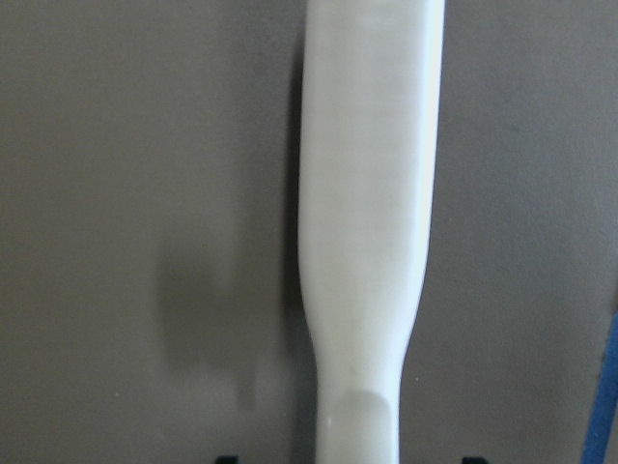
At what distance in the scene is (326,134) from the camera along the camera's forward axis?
149 mm

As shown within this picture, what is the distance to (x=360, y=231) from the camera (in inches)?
5.68

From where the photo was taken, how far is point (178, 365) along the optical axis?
0.188 meters

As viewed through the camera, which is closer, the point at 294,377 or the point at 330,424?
the point at 330,424

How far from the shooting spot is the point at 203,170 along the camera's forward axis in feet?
0.605

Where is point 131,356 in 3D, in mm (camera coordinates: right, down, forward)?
(-75, 53, 188)

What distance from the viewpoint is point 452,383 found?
7.46 inches

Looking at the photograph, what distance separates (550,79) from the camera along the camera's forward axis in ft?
0.602

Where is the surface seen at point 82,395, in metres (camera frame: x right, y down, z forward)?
(-0.096, 0.070, 0.188)

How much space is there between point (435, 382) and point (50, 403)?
16.3cm

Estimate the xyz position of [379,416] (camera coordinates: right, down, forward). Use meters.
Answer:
(0.022, 0.060, 0.144)

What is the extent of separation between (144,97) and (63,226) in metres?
0.063

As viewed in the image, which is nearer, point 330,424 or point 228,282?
point 330,424

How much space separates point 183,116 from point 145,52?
30 mm

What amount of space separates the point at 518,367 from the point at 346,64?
143 mm

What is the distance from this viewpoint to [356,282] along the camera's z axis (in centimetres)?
14.4

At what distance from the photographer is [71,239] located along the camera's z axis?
7.30 inches

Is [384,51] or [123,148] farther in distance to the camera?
[123,148]

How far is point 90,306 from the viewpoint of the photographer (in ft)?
0.613

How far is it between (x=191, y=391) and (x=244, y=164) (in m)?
0.098

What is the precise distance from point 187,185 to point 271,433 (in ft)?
0.362
